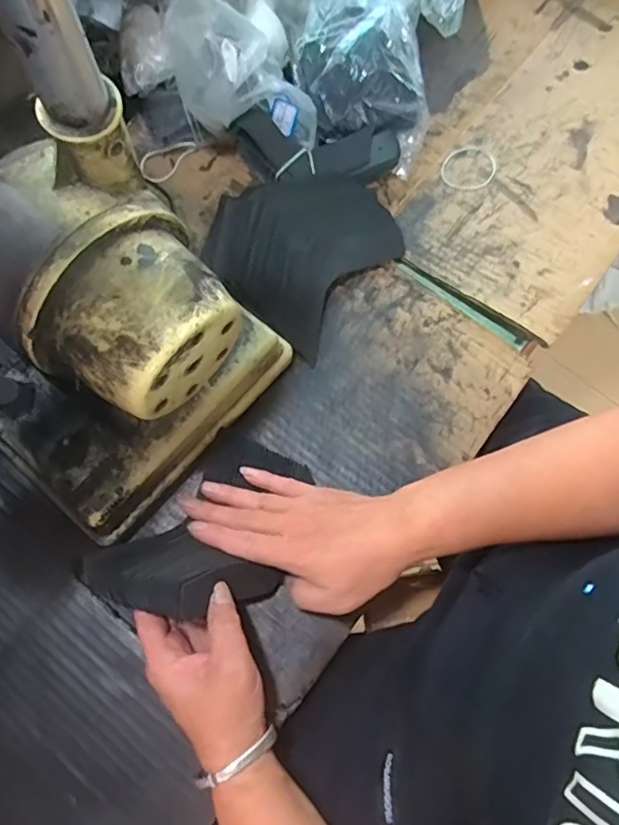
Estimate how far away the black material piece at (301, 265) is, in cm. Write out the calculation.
Edge pixels: (204, 242), (319, 345)
Physical size: about 14.2 cm
Apparent size = sqrt((319 - 204)^2 + (345 - 242)^2) = 154 px
Focal length: about 560 px
Distance from the camera = focal length * physical size / apparent size = 560 * 14.2 / 154 = 51.6 cm
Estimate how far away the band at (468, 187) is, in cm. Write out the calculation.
Edge pixels: (440, 168), (497, 168)
Physical size: about 5.8 cm
Apparent size = 497 - 440 = 57 px
Distance from the camera = focal length * physical size / apparent size = 560 * 5.8 / 57 = 57.0 cm
